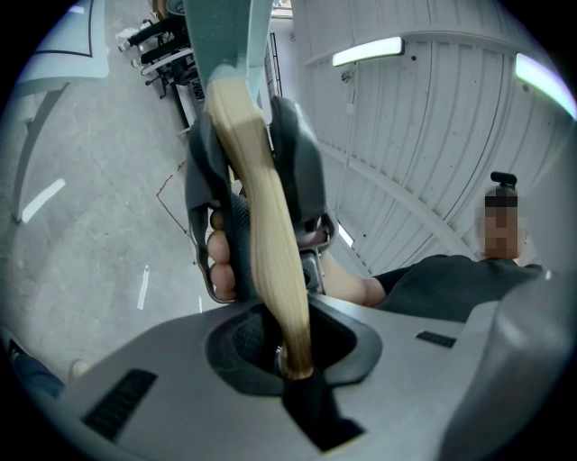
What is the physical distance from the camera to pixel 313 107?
103.60 inches

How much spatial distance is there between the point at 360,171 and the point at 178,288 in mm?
2865

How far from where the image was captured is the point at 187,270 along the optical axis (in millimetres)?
1255

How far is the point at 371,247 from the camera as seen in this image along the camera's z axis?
2.520 m

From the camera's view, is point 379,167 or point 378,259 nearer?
point 379,167

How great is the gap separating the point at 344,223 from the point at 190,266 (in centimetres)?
322.4

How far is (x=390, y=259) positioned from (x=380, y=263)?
33.0 cm

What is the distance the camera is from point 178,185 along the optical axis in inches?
61.21

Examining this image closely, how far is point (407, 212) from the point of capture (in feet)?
5.125

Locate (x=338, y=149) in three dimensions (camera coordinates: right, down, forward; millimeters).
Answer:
(1055, -1693, 2530)

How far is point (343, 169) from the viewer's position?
8.351ft

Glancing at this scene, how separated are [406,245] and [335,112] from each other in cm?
271.9

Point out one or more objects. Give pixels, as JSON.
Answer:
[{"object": "pan", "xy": [230, 37]}]

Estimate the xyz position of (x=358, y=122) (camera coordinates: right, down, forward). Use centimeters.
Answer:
(115.1, -176.9, 175.0)

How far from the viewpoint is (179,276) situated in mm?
1100

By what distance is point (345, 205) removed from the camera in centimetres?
297.4

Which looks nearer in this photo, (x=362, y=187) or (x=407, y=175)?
(x=407, y=175)

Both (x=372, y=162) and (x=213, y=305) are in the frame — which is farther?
(x=372, y=162)
